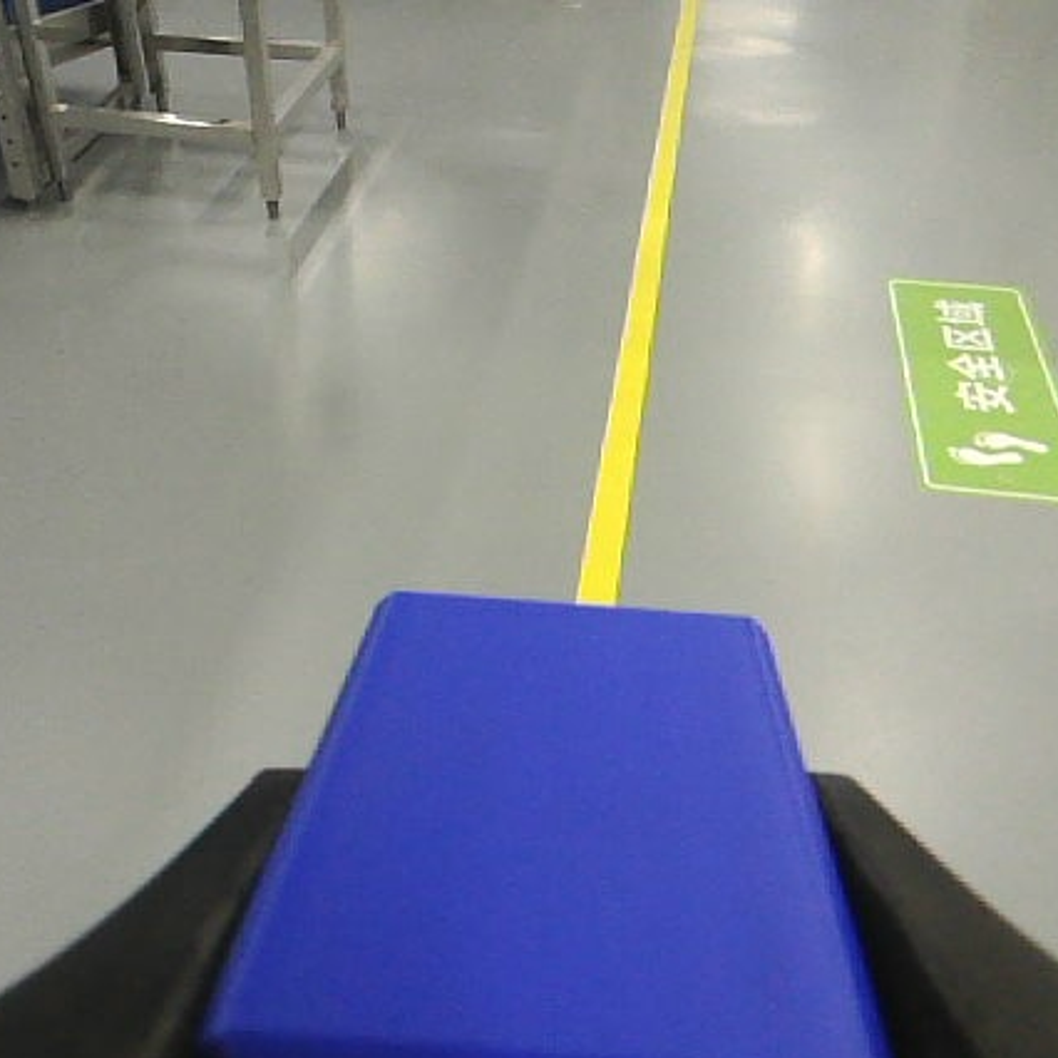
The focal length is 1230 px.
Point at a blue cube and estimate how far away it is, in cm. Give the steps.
Pixel: (547, 954)
Edge pixels: (257, 892), (840, 892)
Size in the image = 840 - 257 = 583 px
Physical size ≈ 4.4 cm
Depth = focal length · physical size / size in the image = 1230 · 4.4 / 583 = 9.3 cm
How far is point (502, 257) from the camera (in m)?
2.545
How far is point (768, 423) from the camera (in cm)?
207.2
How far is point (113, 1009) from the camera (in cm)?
7.8
